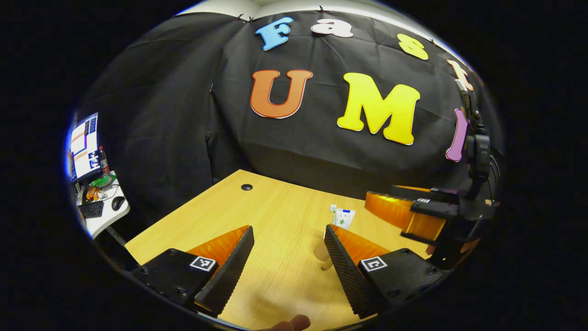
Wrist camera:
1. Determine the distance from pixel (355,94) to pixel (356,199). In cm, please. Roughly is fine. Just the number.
53
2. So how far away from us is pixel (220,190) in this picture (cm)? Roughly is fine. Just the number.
55
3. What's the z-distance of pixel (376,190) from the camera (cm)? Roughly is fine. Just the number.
59
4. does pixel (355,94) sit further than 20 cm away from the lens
Yes
